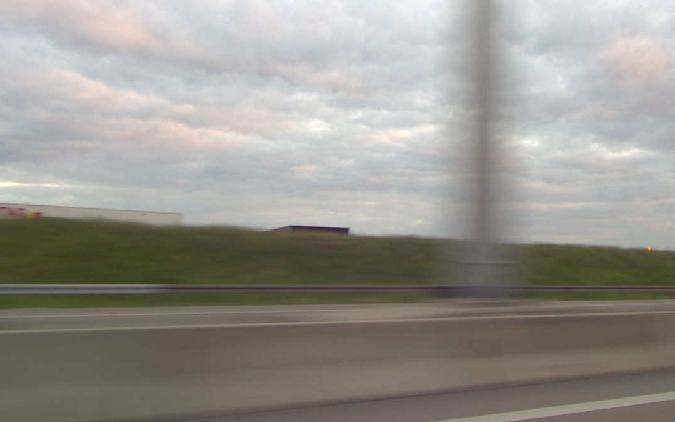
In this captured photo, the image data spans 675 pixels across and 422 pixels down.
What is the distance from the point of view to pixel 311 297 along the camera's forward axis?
28997 millimetres

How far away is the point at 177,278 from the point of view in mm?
27645

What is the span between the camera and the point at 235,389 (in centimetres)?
605

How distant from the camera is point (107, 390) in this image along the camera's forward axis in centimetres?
565

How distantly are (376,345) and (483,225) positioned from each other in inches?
106

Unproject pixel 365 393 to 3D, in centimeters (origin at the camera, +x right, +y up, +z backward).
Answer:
(30, -185, -645)

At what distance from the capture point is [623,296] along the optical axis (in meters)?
32.6

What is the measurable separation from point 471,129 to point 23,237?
2425 cm

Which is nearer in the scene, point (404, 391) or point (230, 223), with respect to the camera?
point (404, 391)

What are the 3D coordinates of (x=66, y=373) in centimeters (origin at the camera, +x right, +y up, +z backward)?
(-231, -135, -559)

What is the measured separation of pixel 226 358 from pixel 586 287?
95.5 feet

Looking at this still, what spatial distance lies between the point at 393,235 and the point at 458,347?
2896 cm

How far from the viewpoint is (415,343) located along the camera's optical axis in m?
6.93

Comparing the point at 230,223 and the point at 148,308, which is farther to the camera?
the point at 230,223

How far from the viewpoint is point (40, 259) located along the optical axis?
88.6 ft

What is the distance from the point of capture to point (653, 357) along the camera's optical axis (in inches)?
329

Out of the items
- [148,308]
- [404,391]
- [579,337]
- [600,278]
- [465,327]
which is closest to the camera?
[404,391]

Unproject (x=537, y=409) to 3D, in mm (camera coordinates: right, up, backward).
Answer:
(2133, -2026, -6311)

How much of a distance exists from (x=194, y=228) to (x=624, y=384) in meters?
26.5

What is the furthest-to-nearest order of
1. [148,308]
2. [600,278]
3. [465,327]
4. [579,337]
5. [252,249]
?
[600,278], [252,249], [148,308], [579,337], [465,327]

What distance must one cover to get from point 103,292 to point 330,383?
58.9ft

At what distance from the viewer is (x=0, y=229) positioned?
27.9 metres
